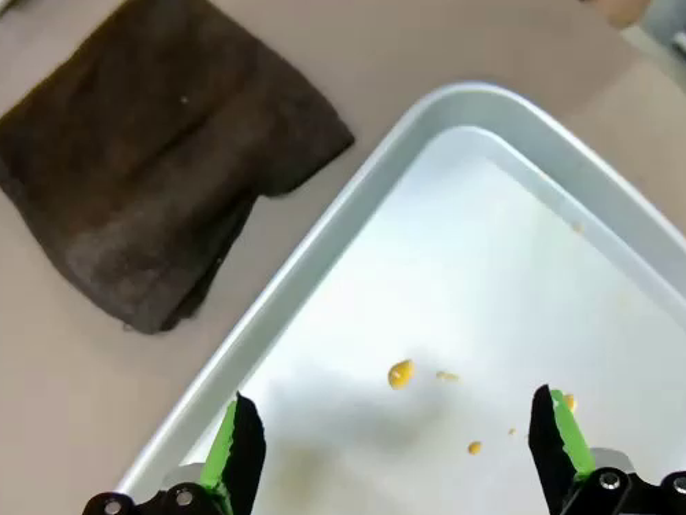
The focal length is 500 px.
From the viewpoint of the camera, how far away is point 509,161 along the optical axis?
0.269 m

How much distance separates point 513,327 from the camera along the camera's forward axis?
25.5 centimetres

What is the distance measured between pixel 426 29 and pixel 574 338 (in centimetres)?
20.4

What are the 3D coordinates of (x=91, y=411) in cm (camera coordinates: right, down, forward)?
(-13.3, 8.0, 23.3)

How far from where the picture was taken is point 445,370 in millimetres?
248

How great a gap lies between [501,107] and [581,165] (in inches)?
2.16

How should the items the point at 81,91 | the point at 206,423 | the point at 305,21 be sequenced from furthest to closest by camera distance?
the point at 305,21, the point at 81,91, the point at 206,423

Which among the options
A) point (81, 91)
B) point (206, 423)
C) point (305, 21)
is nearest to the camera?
point (206, 423)

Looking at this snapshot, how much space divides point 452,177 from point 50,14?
0.935 feet

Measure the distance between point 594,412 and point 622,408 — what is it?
0.066ft

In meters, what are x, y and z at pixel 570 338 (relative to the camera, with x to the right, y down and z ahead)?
(0.125, 0.045, 0.256)

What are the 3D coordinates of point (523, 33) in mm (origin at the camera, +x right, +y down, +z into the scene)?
(117, -148, 292)

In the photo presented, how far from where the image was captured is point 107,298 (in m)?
0.223

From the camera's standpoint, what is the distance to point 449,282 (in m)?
0.256

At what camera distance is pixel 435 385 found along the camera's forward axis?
246mm

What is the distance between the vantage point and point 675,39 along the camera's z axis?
133.9cm

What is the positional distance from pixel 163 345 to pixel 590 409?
234mm

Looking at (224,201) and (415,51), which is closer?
(224,201)

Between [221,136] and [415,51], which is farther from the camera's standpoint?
[415,51]

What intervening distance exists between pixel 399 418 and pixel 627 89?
26.3 cm

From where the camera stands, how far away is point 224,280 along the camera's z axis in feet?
0.819

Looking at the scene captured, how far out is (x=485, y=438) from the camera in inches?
9.57

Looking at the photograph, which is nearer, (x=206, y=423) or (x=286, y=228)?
(x=206, y=423)
